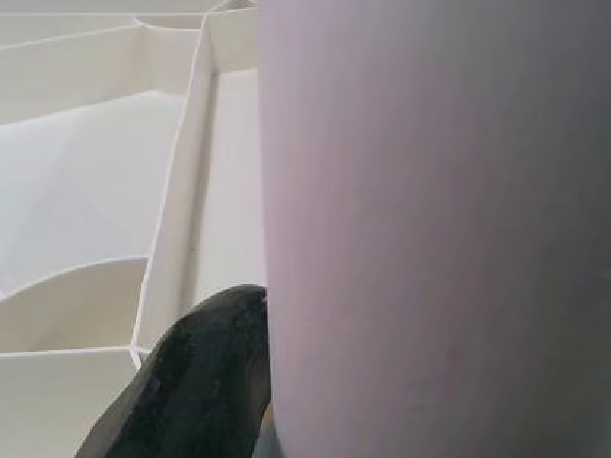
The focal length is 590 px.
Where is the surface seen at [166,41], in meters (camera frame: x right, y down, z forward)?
(-0.066, -0.089, 0.289)

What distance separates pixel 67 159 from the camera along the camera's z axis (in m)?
0.244

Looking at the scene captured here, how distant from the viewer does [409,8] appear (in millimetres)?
42

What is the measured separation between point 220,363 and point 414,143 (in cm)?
3.5

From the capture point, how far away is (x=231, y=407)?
0.063 m

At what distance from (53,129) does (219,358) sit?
0.229 meters

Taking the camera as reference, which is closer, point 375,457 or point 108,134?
point 375,457

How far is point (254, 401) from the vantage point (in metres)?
0.067

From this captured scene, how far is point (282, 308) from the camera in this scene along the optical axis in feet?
0.185

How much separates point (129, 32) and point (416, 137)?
272mm

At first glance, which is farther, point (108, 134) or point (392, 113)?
point (108, 134)

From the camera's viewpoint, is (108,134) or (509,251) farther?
(108,134)

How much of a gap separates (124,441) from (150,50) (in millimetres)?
257

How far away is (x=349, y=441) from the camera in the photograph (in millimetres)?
54

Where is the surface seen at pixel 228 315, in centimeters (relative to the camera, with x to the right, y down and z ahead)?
(-0.9, 1.1, 7.4)

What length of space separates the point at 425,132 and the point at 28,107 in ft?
0.869

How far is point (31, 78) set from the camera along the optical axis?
0.271 meters

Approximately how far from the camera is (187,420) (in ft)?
0.196

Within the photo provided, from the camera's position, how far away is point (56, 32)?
0.296 metres

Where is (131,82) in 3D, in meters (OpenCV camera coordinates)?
(-0.081, -0.069, 0.284)
